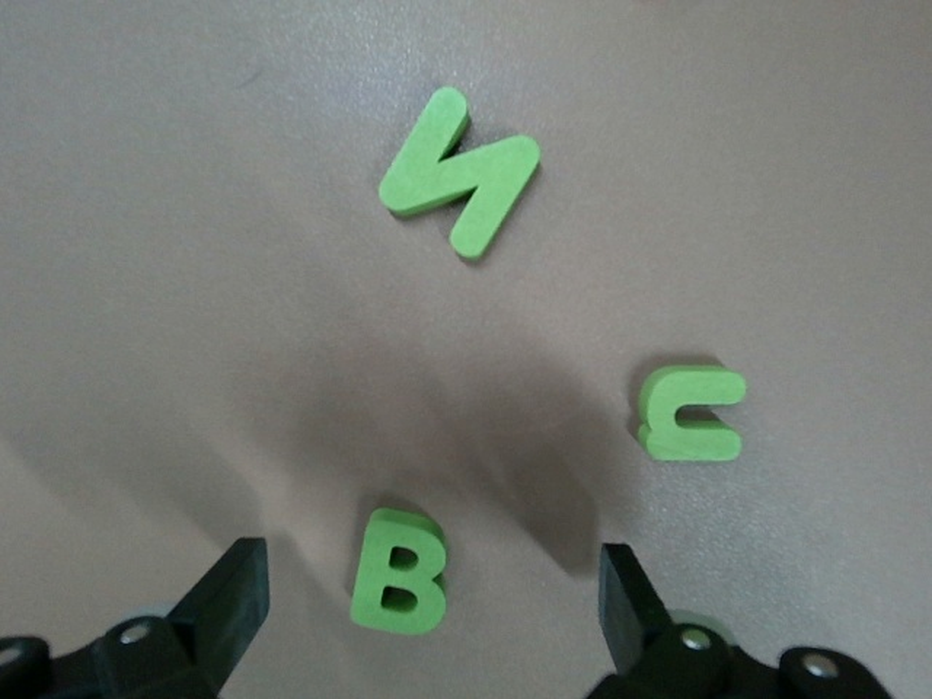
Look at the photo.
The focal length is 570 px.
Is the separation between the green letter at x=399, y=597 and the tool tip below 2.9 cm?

yes

